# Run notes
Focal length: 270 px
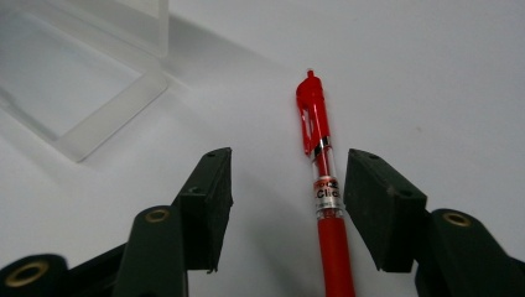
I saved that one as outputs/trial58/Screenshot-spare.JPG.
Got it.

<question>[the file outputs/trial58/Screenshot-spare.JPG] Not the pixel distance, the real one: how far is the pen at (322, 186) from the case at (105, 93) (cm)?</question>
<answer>About 14.5 centimeters, straight-line.</answer>
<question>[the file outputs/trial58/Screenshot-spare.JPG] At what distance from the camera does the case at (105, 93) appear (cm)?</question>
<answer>Roughly 17.0 centimeters from the viewpoint.</answer>
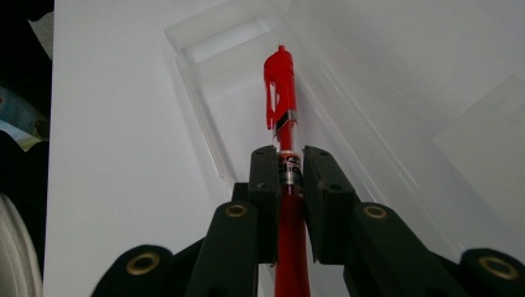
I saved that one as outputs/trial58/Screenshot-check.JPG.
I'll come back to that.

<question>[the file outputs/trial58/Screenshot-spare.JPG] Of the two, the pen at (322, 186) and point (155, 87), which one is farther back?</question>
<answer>It would be point (155, 87).</answer>
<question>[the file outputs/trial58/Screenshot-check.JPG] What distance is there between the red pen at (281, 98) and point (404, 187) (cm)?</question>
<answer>About 7.7 centimeters apart.</answer>
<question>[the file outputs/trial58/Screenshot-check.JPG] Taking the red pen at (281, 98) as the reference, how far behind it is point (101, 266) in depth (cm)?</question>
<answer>Around 2.7 centimeters deeper.</answer>
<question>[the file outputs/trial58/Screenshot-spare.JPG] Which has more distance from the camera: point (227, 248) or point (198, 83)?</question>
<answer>Point (198, 83), by depth.</answer>
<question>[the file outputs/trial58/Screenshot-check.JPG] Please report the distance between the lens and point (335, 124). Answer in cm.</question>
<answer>15.3 centimeters from the camera.</answer>
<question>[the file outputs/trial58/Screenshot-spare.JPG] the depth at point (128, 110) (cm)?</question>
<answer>Approximately 16.2 centimeters.</answer>
